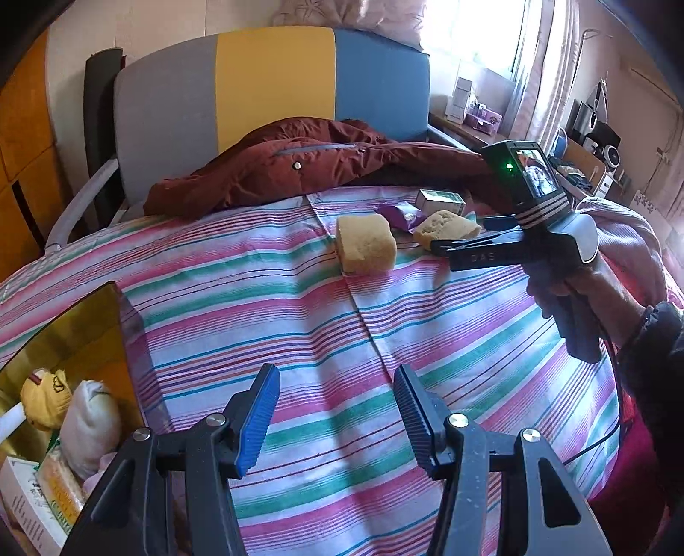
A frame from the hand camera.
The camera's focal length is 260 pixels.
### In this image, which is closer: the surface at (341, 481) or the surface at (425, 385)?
It looks like the surface at (341, 481) is nearer.

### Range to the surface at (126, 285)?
That's 230 mm.

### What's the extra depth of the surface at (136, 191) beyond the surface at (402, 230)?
I'd say 330 mm.

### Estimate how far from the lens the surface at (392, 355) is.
210 mm, roughly.

